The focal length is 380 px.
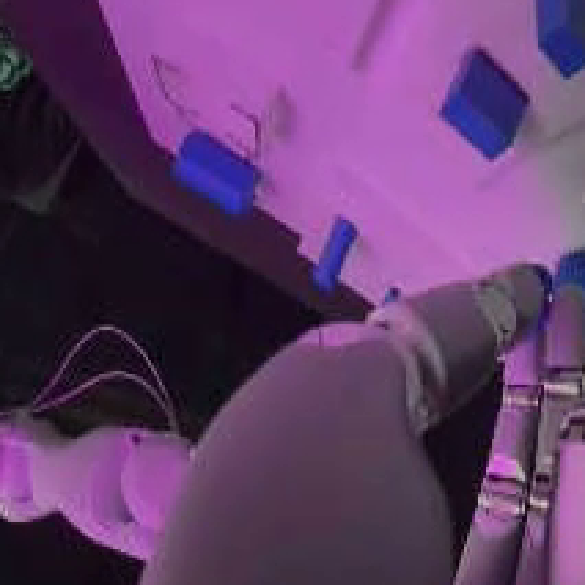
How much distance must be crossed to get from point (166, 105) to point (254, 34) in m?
0.14

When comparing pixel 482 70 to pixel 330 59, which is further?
pixel 330 59

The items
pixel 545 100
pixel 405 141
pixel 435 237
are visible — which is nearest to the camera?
pixel 545 100

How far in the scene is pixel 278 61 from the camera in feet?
0.56

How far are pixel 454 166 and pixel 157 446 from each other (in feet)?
1.11

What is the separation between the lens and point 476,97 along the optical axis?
0.10 m

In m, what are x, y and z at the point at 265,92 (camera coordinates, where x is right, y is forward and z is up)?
(-0.018, 0.188, 0.080)

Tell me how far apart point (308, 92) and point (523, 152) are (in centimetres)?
10.1

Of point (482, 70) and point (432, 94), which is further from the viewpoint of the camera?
point (432, 94)

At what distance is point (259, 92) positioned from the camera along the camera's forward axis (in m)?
0.19

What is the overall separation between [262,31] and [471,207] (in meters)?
0.12

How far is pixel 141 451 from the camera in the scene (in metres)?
0.36

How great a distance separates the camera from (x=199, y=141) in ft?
0.92

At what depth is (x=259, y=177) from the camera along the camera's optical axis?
29.4 centimetres

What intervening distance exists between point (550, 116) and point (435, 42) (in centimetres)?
4.1

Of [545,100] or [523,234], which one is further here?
[523,234]

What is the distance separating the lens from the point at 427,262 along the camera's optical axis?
24.2cm

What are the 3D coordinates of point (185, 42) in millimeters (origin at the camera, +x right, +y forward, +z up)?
(-60, 183, 101)

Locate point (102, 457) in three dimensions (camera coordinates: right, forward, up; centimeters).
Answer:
(-22.3, 39.4, -13.0)

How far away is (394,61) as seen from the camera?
0.13 metres

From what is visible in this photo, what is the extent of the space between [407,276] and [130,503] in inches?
12.43

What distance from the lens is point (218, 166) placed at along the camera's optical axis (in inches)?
11.01

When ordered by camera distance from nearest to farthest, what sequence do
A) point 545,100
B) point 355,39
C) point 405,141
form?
point 545,100
point 355,39
point 405,141
